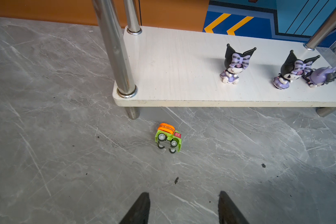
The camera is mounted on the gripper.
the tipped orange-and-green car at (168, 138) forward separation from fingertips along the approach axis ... 13.2 cm.
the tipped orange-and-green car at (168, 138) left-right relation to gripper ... Left.
